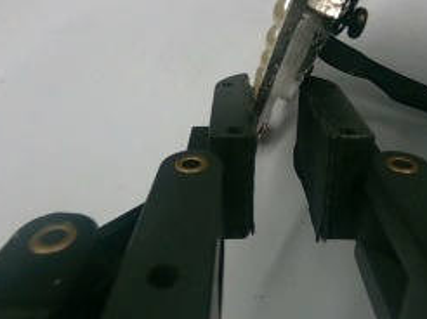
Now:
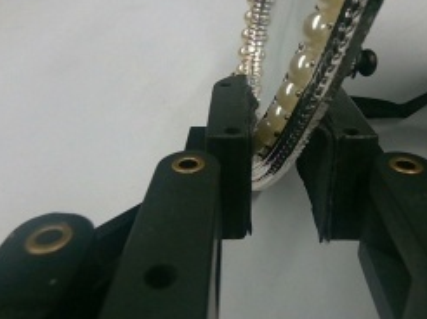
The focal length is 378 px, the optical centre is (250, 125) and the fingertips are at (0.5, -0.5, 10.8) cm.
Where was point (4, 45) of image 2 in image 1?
[13, 5]
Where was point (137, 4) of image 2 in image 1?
out of view
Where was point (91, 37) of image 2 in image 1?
out of view
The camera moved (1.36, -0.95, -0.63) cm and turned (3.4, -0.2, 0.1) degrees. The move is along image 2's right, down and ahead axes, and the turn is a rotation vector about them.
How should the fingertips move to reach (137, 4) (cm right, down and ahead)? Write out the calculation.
Match in image 1: out of view, so can't triangulate
Depth by eye ~ 26.7 cm
Right of the camera = (x - centre x) * depth / focal length = (137 - 250) * 26.7 / 378 = -8.0 cm
Down from the camera = (y - centre y) * depth / focal length = (4 - 125) * 26.7 / 378 = -8.5 cm
Offset = (right, down, depth) - fingertips = (-8.0, -8.5, 26.7) - (0.5, -0.5, 10.8) = (-8.5, -8.0, 15.9) cm
Would closing now pinch that exact spot? no
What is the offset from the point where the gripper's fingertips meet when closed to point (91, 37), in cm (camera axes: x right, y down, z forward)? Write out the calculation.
Match in image 1: out of view, so can't triangulate
Depth by eye ~ 25.0 cm
Right of the camera = (x - centre x) * depth / focal length = (91 - 250) * 25.0 / 378 = -10.5 cm
Down from the camera = (y - centre y) * depth / focal length = (37 - 125) * 25.0 / 378 = -5.8 cm
Offset = (right, down, depth) - fingertips = (-10.5, -5.8, 25.0) - (0.5, -0.5, 10.8) = (-11.0, -5.3, 14.2) cm
Would closing now pinch that exact spot? no
